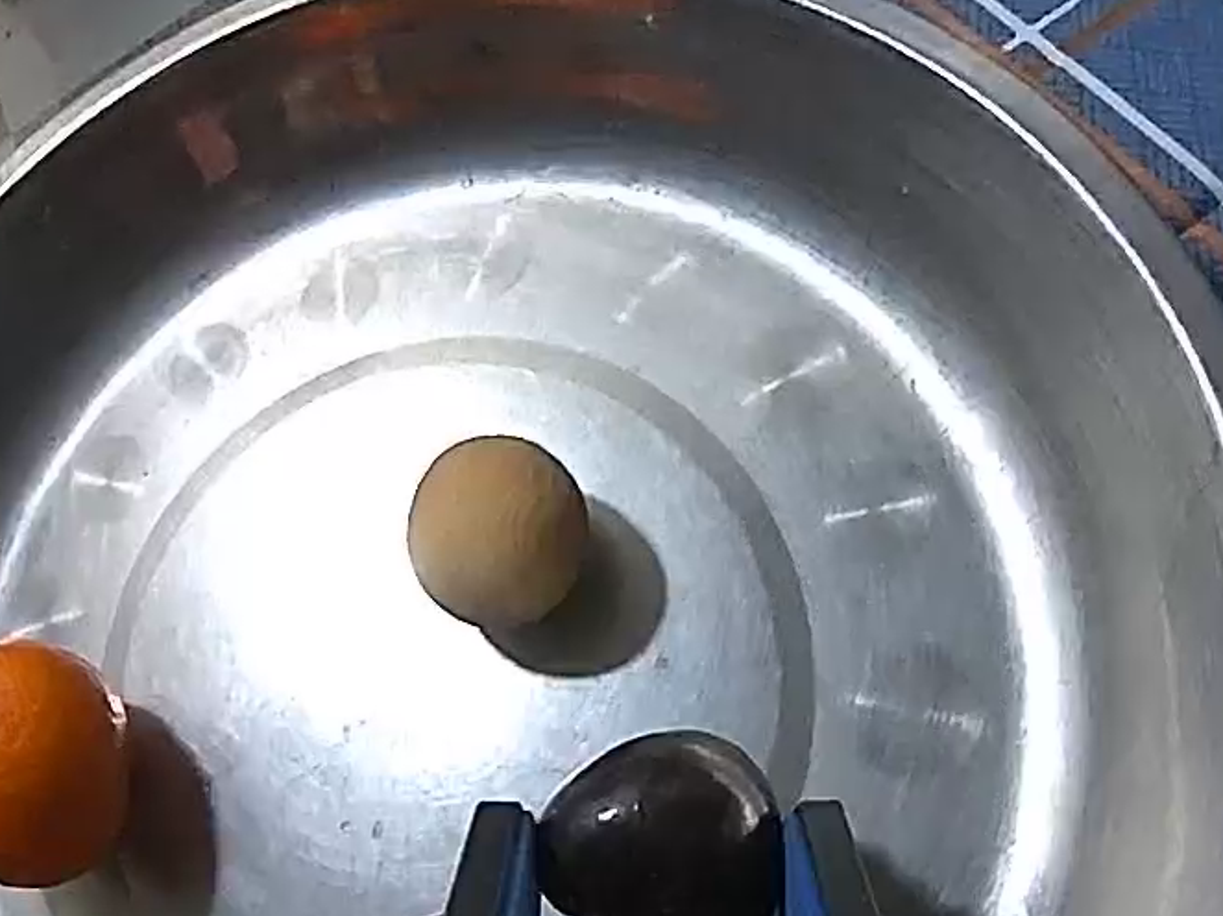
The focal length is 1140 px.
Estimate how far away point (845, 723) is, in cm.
15.3
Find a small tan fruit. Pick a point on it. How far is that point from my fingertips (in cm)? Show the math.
Where the fingertips would meet: pixel (654, 858), depth ≈ 12.9 cm
Small tan fruit: pixel (497, 529), depth ≈ 14.7 cm
Ahead = object depth - fingertip depth = 14.7 - 12.9 = 1.8 cm
Right of the fingertips ≈ -2.0 cm
Down from the fingertips ≈ -3.9 cm
Straight-line distance = √(ahead² + right² + down²) = √(1.8² + (-2.0)² + (-3.9)²) = 4.7 cm
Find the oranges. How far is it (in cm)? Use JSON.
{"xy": [21, 765], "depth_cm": 13.8}
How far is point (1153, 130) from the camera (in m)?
0.175
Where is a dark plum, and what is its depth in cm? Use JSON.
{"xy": [664, 876], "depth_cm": 11.7}
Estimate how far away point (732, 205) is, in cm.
17.8
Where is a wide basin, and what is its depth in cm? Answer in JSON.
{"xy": [1116, 313], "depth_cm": 13.5}
